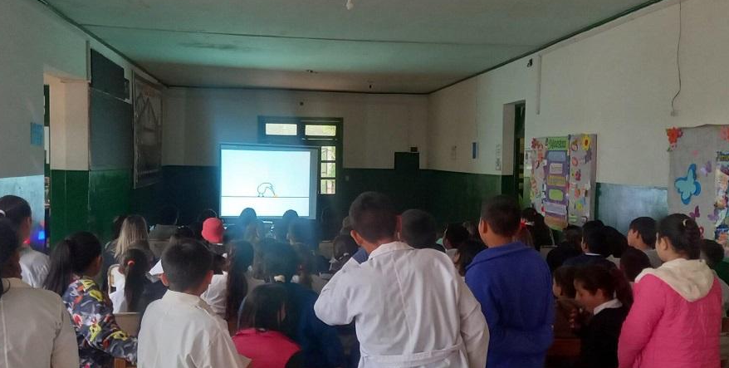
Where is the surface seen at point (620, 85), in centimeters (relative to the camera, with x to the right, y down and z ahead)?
(201, -77, 498)

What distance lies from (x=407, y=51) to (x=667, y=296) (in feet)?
16.5

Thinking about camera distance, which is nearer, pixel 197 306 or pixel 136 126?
pixel 197 306

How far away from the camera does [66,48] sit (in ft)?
18.0

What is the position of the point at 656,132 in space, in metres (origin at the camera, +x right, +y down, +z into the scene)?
(2.08, -0.37, 4.51)

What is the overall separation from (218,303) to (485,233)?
56.2 inches

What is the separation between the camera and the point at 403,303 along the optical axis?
1.77 m

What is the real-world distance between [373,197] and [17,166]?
3423 millimetres

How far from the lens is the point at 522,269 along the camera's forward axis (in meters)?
2.08

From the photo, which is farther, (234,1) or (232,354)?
(234,1)

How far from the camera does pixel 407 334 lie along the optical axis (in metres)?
1.77

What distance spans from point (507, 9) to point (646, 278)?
313cm

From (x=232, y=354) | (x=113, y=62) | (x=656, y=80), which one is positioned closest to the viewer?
(x=232, y=354)

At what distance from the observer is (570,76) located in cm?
580

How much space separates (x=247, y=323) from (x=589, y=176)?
4.07 m

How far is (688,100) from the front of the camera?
416 centimetres

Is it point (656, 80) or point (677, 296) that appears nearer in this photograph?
point (677, 296)

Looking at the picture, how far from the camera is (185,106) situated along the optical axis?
10529 millimetres

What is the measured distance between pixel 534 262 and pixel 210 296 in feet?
5.25

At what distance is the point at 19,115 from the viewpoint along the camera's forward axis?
4.42m

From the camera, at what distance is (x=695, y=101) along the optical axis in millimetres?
4088

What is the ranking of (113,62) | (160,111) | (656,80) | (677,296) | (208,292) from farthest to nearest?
(160,111)
(113,62)
(656,80)
(208,292)
(677,296)

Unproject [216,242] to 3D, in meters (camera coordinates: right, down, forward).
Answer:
(-0.94, 0.37, 4.06)
